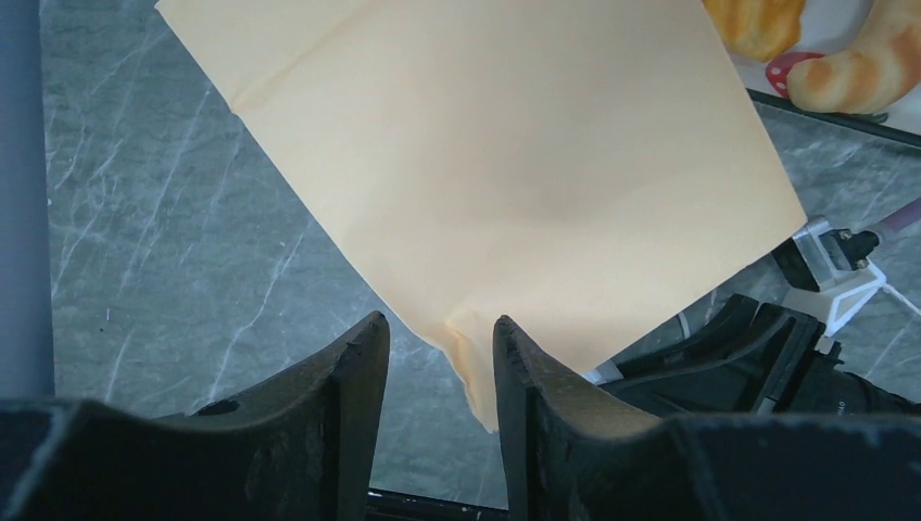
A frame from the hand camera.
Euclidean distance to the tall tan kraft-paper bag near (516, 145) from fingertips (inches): 4.9
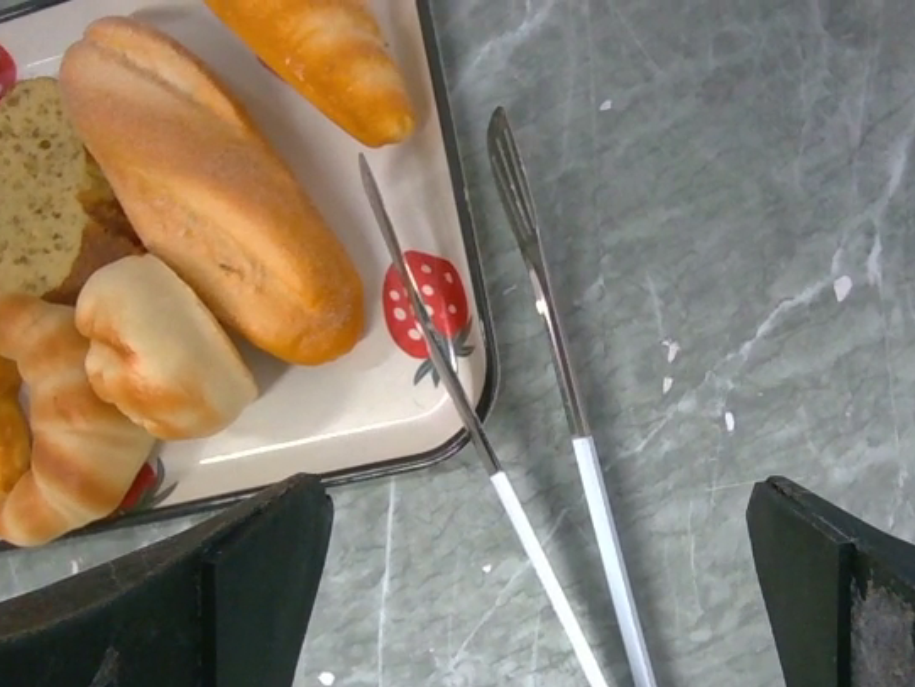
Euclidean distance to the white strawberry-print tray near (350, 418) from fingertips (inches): 8.7
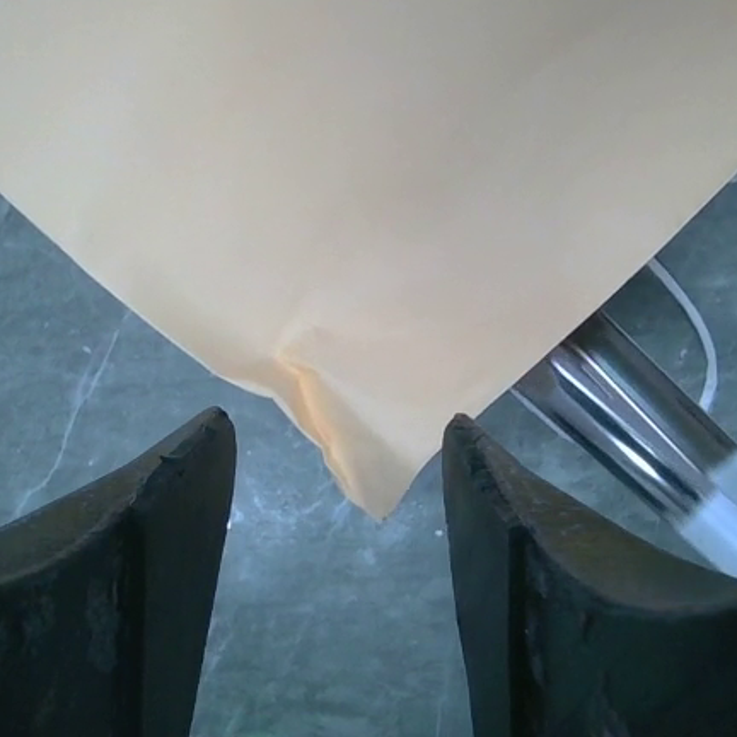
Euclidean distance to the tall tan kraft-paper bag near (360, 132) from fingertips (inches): 3.8
